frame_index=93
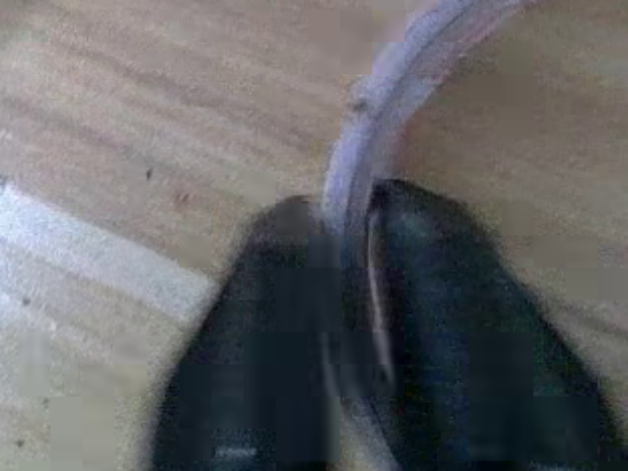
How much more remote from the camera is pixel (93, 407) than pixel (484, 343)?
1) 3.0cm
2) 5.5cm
2

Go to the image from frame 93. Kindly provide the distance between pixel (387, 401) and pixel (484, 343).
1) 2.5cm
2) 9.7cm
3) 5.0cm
1

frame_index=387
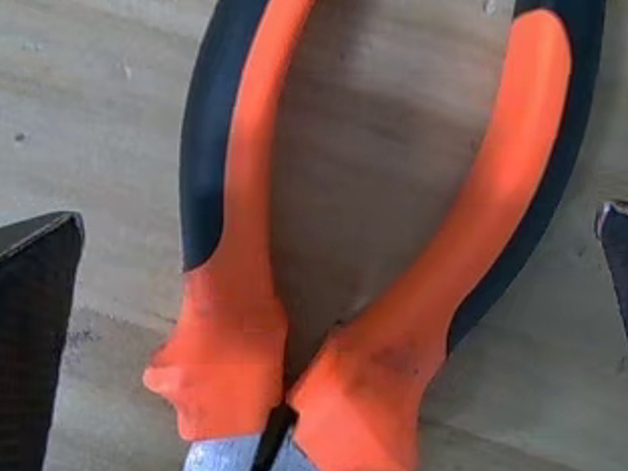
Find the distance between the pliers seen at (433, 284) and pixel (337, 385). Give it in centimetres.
2.0cm.

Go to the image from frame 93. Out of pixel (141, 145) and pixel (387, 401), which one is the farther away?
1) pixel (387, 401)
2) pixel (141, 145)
2

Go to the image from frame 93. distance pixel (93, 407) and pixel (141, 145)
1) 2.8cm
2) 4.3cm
2

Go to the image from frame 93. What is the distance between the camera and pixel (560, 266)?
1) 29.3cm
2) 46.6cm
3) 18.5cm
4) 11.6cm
4

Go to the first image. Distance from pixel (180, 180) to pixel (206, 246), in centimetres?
1.1cm.

